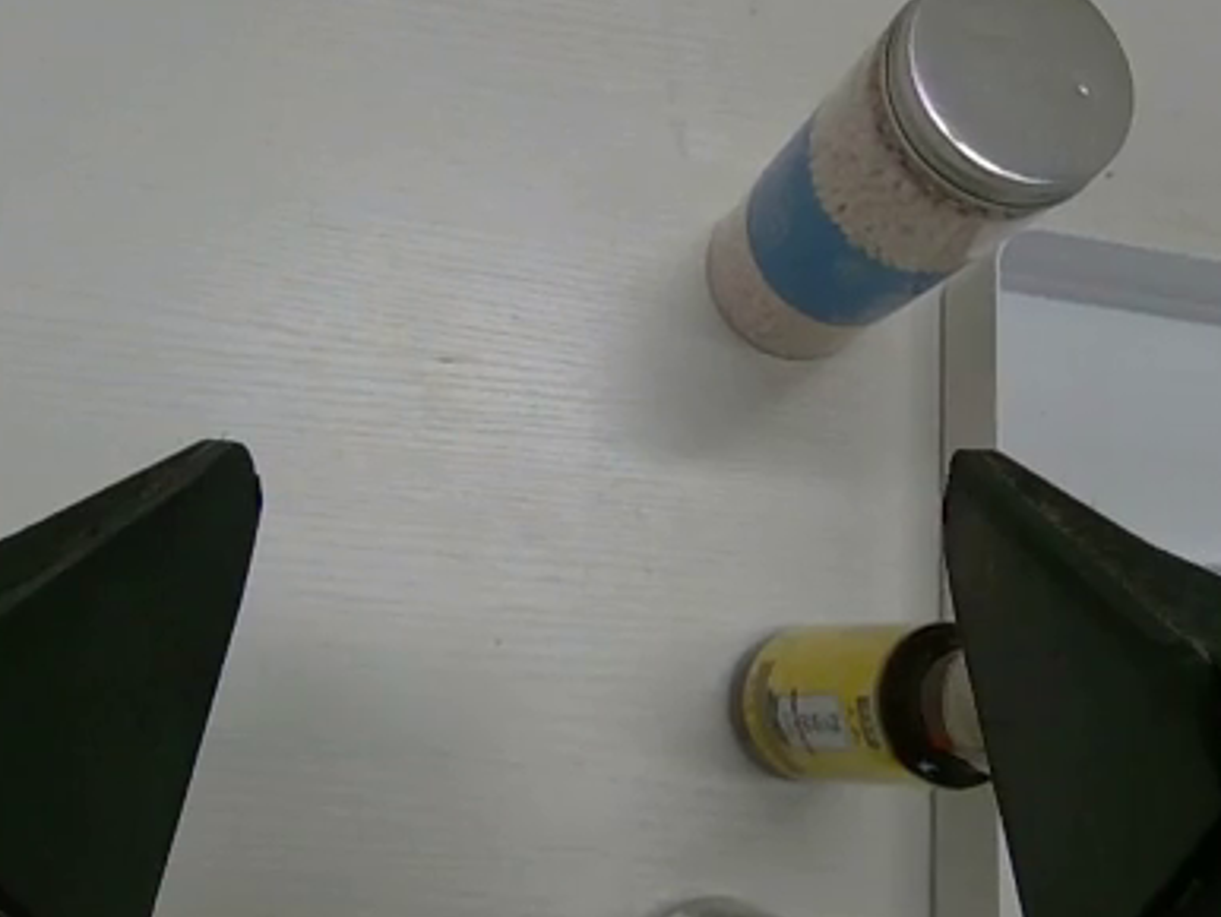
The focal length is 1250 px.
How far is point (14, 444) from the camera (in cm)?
34.6
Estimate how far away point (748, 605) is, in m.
0.383
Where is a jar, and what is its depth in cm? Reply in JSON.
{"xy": [982, 115], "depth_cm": 27.5}
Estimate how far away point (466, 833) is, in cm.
34.6
